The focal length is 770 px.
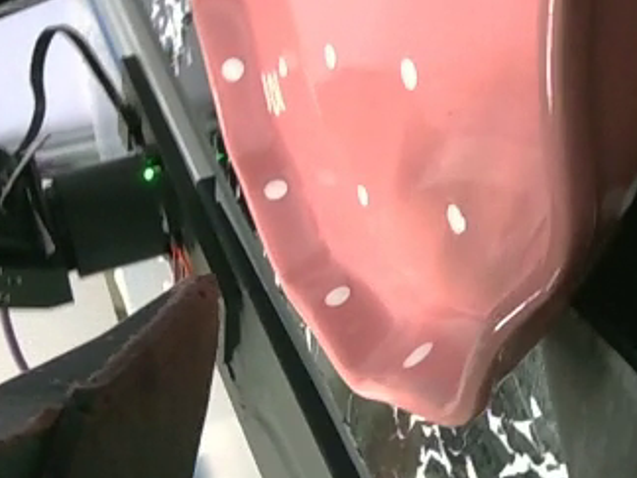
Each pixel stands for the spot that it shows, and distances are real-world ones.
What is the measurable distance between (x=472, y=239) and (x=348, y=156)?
5.8 centimetres

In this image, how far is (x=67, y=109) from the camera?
0.756 meters

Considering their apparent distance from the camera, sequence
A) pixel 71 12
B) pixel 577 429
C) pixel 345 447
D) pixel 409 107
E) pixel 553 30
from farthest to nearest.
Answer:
1. pixel 71 12
2. pixel 345 447
3. pixel 409 107
4. pixel 577 429
5. pixel 553 30

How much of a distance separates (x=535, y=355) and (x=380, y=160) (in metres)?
0.058

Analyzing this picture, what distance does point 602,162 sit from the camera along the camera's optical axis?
0.097 m

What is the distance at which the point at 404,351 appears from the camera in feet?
0.588

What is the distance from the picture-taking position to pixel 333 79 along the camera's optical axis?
0.650 feet

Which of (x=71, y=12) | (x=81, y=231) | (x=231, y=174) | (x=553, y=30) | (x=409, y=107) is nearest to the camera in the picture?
(x=553, y=30)

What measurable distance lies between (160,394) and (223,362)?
353 mm

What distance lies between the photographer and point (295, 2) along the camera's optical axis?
20.8 cm

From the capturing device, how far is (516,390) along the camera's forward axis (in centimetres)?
17.3

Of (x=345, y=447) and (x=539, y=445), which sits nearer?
(x=539, y=445)

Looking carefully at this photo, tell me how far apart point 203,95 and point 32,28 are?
0.401 m

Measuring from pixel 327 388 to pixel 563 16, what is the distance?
9.72 inches

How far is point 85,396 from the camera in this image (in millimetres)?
89

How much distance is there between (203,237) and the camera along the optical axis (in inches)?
16.05

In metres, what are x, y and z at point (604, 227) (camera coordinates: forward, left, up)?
(0.104, -0.040, 0.002)

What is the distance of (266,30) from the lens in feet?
0.757

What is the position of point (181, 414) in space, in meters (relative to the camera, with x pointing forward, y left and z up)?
(0.121, 0.020, -0.026)

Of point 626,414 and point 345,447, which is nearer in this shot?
point 626,414

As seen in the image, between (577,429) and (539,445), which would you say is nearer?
(577,429)

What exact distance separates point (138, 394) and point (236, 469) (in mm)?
458

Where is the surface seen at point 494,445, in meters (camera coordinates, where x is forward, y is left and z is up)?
(0.191, -0.044, -0.051)
